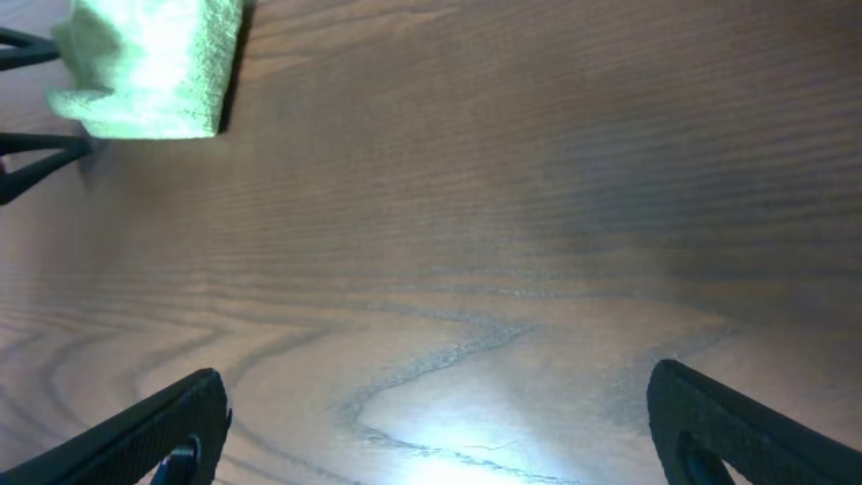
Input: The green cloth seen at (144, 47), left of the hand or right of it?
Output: Left.
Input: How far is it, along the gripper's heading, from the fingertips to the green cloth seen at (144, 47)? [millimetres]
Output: Roughly 275 millimetres.
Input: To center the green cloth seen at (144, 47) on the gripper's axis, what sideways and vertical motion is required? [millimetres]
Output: Left 210 millimetres, up 68 millimetres.
